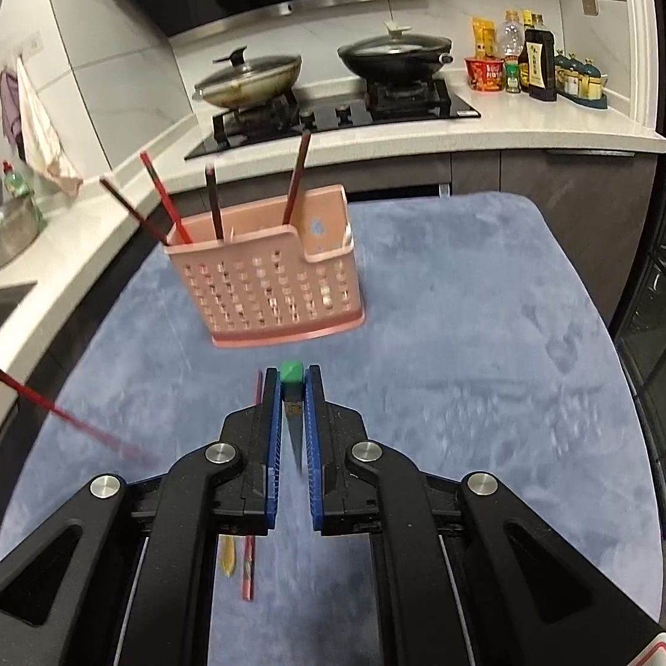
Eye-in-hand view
I'd like to know the distance between the blue-grey cloth at [480, 360] and the pink perforated holder at [269, 284]. Roughly is fine. Reply in plain English.
Answer:
23 centimeters or so.
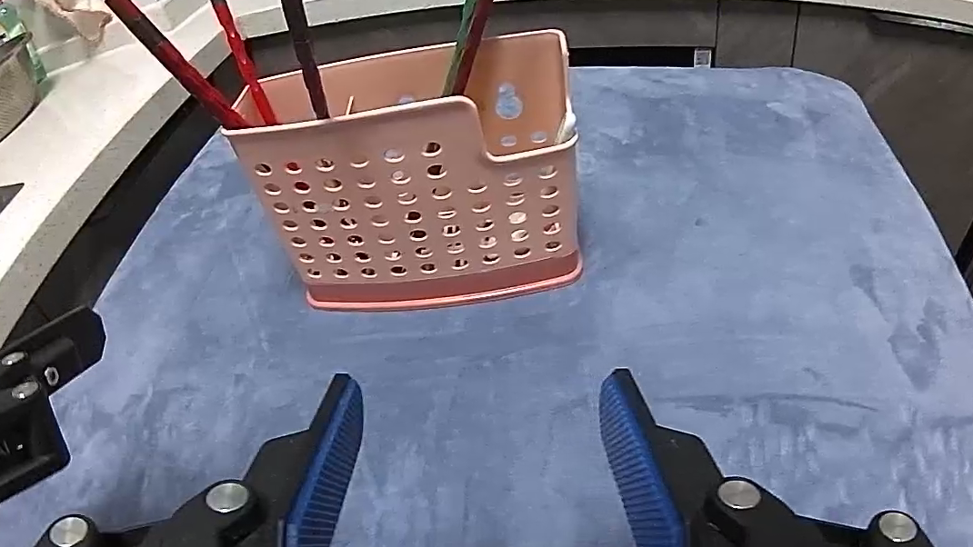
I'd like to know the distance between the red chopstick at [121, 4] and the chopstick shaft at [303, 54]. Roughly is fine. Reply in plain English.
Answer:
10 centimeters or so.
